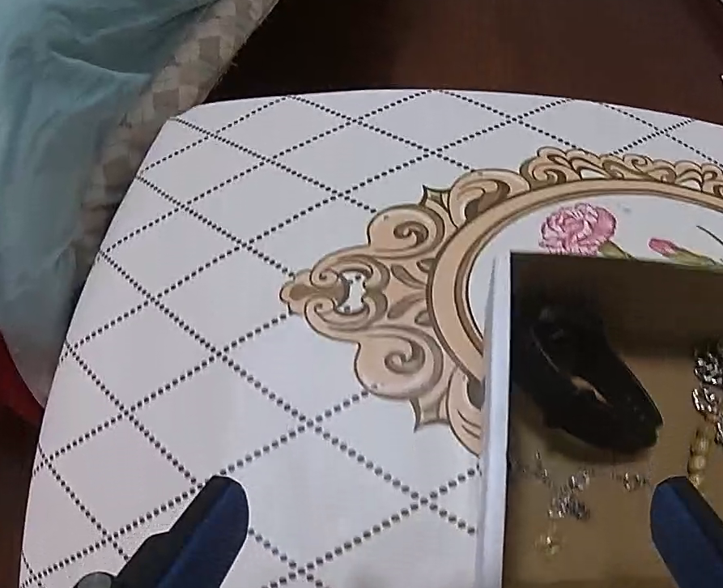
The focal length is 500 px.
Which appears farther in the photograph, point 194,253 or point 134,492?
point 194,253

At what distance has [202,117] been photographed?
1.174 ft

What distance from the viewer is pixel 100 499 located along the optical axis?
0.721ft

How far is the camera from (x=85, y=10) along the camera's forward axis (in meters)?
0.29

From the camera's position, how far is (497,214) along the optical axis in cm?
26.9

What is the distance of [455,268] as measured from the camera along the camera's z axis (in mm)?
255

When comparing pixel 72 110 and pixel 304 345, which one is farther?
pixel 72 110

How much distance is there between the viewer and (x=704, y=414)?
0.19 metres

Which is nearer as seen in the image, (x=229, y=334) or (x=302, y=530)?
(x=302, y=530)

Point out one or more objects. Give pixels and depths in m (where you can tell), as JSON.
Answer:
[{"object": "black bracelet", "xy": [584, 381]}, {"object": "open cardboard box", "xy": [495, 434], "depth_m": 0.141}, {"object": "thin silver necklace", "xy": [564, 499]}, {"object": "teal duvet", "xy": [22, 53]}, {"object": "patterned table", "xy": [281, 402], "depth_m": 0.233}]

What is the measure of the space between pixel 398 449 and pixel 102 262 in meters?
0.23

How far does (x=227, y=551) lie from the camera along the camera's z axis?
97mm

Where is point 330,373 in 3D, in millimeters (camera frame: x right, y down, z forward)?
(-15, 38, 236)

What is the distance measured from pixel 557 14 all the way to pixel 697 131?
1134mm

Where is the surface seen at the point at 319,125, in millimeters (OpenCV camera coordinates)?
(-31, -115, 328)

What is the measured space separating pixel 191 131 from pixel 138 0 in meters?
0.14

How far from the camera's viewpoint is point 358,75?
1.07 metres

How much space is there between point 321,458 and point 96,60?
0.32m
